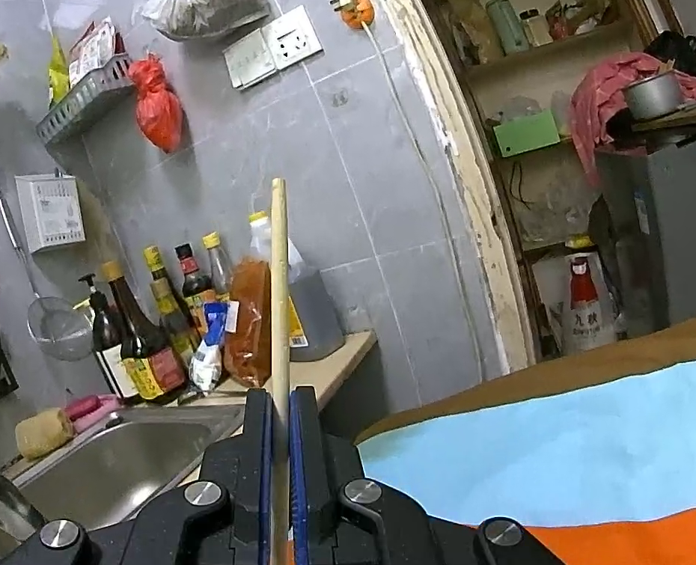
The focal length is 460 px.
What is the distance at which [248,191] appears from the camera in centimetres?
79.8

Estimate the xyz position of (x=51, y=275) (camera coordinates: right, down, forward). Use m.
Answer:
(-0.596, -0.016, 0.794)

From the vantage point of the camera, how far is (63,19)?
82.2 cm

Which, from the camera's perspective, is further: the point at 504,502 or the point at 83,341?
the point at 83,341

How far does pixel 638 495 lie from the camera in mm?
246

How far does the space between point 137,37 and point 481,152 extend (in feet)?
2.302

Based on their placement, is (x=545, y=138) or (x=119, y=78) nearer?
(x=119, y=78)

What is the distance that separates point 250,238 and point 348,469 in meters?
0.767

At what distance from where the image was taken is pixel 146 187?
0.880 meters

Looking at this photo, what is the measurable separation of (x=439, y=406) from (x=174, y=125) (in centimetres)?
64.5

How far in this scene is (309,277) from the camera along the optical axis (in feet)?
2.382

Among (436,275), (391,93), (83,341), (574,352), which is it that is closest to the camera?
(391,93)

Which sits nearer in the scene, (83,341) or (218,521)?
(218,521)

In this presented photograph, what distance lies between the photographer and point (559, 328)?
175.4 centimetres

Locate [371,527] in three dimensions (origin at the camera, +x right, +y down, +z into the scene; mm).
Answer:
(6, 43, 73)

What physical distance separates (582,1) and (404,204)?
161.0 cm

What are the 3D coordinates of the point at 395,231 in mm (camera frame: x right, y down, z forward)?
(76, -80, 726)

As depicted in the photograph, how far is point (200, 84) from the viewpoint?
75.9 cm

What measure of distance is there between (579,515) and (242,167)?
0.730 m

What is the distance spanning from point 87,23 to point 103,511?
1032 millimetres

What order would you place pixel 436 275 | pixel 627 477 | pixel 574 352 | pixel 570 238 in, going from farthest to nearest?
1. pixel 570 238
2. pixel 574 352
3. pixel 436 275
4. pixel 627 477

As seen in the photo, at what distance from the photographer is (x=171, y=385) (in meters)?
0.748

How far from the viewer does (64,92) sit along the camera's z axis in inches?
29.70
